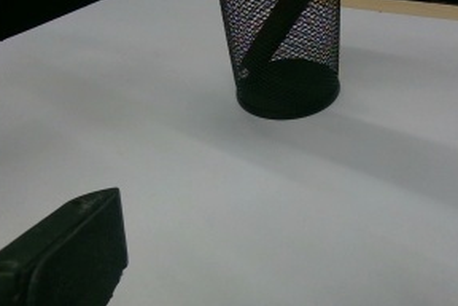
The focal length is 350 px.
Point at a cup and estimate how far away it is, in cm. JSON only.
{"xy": [283, 48], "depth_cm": 21.6}
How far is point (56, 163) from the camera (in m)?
0.251
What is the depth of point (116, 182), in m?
0.230
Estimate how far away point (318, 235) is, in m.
0.181
